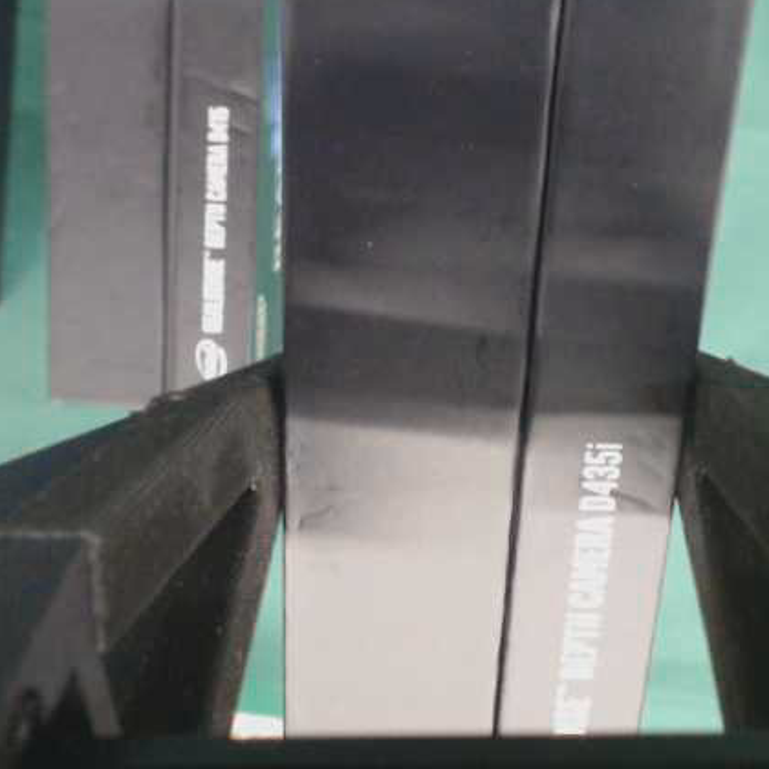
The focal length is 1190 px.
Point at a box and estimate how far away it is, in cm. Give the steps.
Location: (509, 346)
Endpoints: (286, 314), (702, 314)
Size in pixels = 702 - 286 = 416 px
Actual size ≈ 4.9 cm
Distance = focal length * actual size / size in pixels = 1190 * 4.9 / 416 = 14.0 cm
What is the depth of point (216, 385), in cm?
13.8
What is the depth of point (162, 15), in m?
0.296
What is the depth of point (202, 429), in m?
0.119
